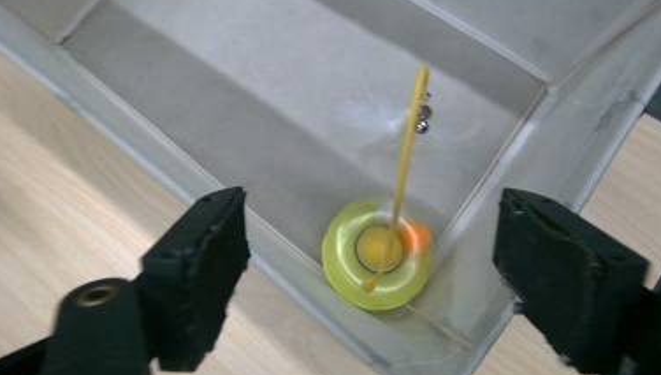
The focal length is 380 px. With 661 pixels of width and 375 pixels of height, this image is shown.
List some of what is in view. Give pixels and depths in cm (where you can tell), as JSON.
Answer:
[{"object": "thin yellow stick", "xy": [401, 162], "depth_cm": 35.4}, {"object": "yellow ring", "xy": [350, 273]}, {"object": "bin", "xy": [229, 57], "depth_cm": 39.7}]

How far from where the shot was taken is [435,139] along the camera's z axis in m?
0.358

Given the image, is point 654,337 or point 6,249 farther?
point 6,249

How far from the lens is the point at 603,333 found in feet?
0.223

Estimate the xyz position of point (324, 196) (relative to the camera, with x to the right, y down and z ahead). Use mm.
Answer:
(-5, 8, 358)

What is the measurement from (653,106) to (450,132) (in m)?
1.003

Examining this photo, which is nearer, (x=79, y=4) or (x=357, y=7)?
(x=357, y=7)

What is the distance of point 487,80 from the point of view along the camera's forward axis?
362 millimetres

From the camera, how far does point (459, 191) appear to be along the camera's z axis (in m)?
0.346

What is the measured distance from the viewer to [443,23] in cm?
37.7

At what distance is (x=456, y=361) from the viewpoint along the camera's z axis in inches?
6.11

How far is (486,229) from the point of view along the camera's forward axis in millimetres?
273

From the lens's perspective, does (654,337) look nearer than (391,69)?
Yes

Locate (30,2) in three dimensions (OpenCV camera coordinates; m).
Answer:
(-0.306, -0.189, 0.394)

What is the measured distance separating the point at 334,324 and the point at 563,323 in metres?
0.094

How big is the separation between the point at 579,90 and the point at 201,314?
0.985 feet

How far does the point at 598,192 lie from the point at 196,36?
1.388 feet

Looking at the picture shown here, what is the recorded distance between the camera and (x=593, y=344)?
0.226 ft
